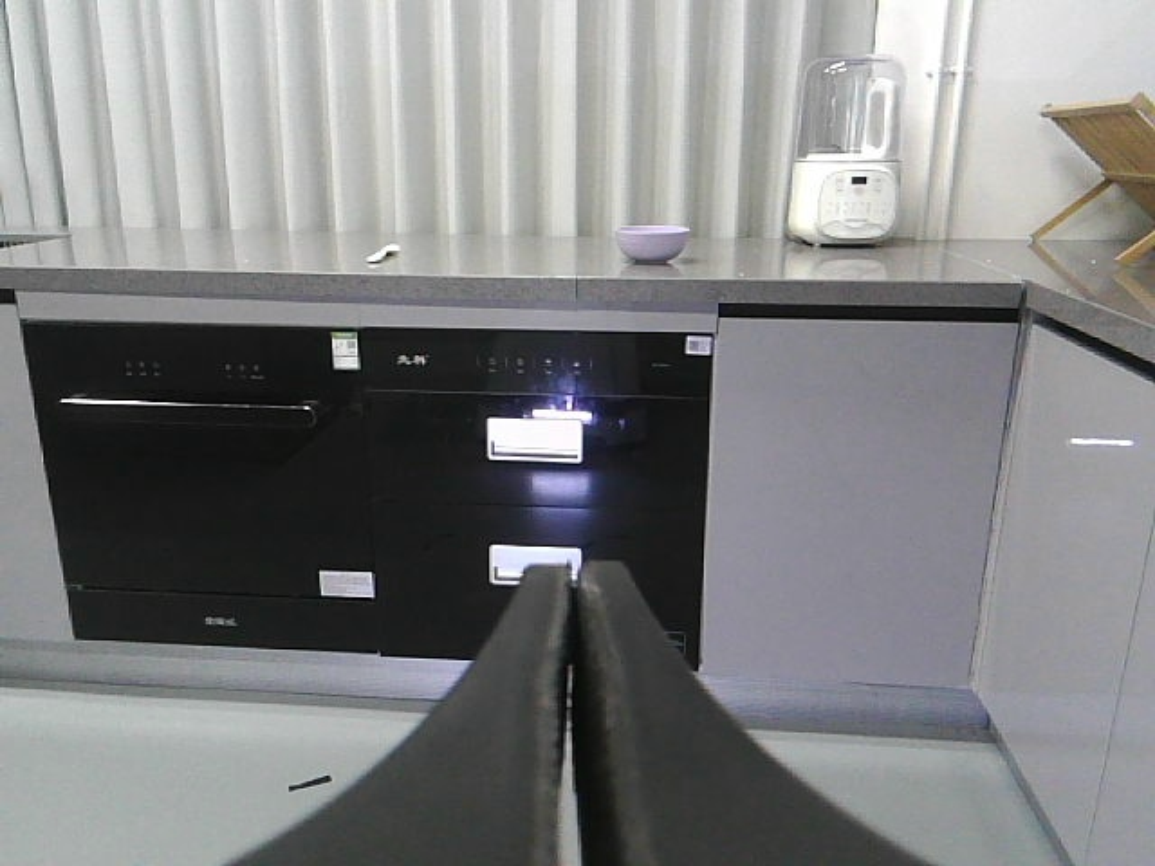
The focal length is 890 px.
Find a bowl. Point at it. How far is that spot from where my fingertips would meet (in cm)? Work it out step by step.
Where the fingertips would meet: pixel (577, 627), depth ~ 12.0 cm
Bowl: pixel (652, 244), depth ~ 151.0 cm
Ahead = object depth - fingertip depth = 151.0 - 12.0 = 139.0 cm
Right of the fingertips ~ 12.7 cm
Down from the fingertips ~ -29.9 cm
Total distance = sqrt(ahead**2 + right**2 + down**2) = sqrt(139.0**2 + 12.7**2 + (-29.9)**2) = 142.7 cm
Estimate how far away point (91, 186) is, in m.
2.113
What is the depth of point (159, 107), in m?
2.057
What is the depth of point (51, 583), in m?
1.656
